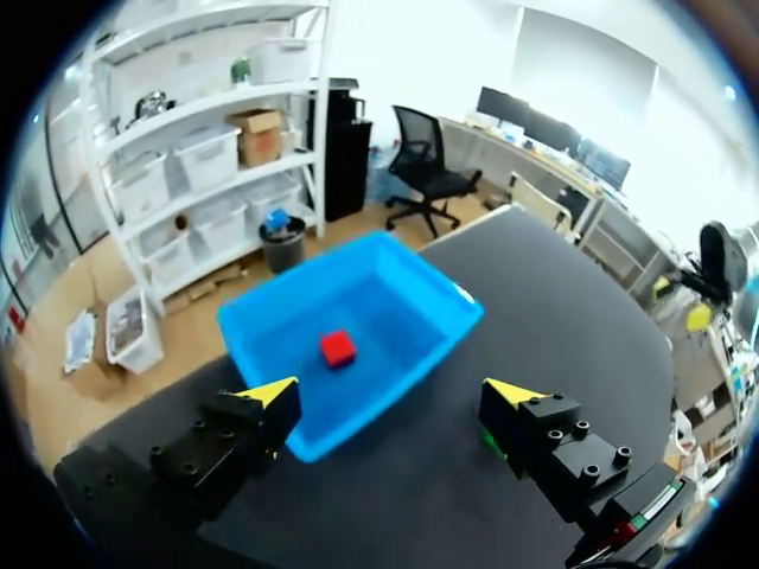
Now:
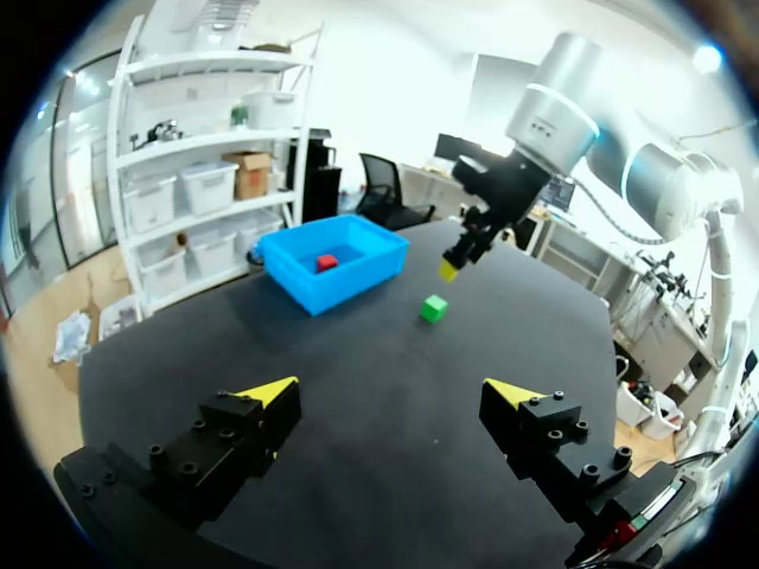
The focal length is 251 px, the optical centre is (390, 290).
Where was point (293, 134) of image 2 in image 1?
[310, 86]
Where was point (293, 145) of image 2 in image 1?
[312, 98]
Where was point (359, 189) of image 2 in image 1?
[393, 144]
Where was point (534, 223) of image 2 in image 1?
[586, 199]
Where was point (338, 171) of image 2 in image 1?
[368, 125]
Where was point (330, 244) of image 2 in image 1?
[346, 283]
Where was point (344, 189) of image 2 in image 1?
[375, 144]
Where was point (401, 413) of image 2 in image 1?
out of view
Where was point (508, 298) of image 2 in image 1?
[590, 368]
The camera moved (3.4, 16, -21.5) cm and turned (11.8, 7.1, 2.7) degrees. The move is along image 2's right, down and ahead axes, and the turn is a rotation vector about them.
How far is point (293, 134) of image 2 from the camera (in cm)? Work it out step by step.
Same point in image 1: (310, 86)
Lens distortion: too large to triangulate
Depth ≈ 116.7 cm
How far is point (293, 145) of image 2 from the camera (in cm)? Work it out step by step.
Same point in image 1: (312, 98)
Lens distortion: too large to triangulate
Depth ≈ 149.7 cm
